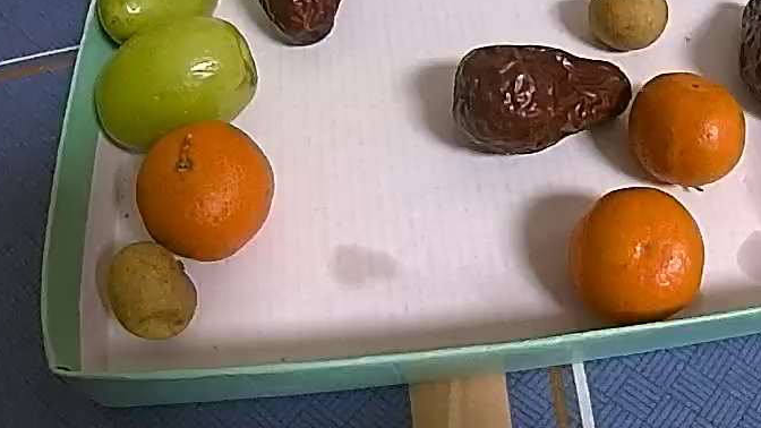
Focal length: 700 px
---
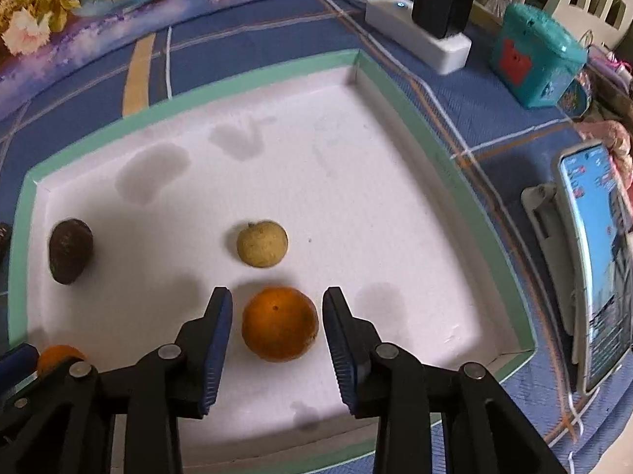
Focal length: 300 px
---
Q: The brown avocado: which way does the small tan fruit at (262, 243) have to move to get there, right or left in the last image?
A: Left
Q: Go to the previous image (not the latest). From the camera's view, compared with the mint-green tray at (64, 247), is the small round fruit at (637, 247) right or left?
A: Right
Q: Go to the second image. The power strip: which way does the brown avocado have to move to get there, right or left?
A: Right
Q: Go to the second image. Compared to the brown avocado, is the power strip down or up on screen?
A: Up
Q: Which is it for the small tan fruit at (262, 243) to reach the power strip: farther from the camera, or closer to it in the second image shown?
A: Farther
